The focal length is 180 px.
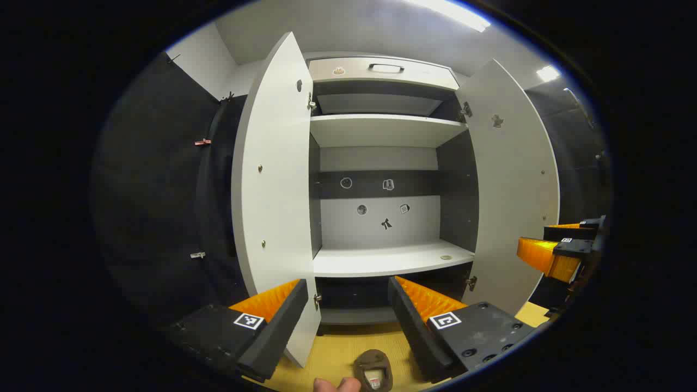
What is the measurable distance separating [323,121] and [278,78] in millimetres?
253

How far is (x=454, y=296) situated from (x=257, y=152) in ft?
2.308

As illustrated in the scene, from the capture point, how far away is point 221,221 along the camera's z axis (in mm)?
811

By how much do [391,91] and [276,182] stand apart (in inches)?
20.34

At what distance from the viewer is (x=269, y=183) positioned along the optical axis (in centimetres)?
20.8

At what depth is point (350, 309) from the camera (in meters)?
0.454

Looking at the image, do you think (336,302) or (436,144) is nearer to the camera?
(336,302)

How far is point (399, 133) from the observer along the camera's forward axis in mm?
530

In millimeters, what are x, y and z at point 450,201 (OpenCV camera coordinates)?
(391, 13, 581)

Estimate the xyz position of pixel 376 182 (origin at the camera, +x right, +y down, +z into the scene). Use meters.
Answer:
(0.113, -0.074, 0.678)

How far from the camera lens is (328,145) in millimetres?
649

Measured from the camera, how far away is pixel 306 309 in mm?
299

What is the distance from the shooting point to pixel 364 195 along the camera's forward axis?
2.222 ft

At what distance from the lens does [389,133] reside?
53.2 cm

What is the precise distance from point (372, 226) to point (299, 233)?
39.9 cm

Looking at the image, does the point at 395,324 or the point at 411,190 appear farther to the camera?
the point at 411,190

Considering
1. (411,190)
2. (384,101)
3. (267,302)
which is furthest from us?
(411,190)

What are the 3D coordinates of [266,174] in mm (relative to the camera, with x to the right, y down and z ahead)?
(-102, -34, 199)

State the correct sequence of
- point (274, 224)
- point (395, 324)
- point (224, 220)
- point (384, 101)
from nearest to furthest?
point (274, 224)
point (395, 324)
point (384, 101)
point (224, 220)

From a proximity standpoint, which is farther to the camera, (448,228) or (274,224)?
(448,228)

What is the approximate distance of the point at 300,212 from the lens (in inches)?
13.49

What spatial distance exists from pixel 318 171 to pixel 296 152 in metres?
0.322

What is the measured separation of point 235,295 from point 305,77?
4.292 ft
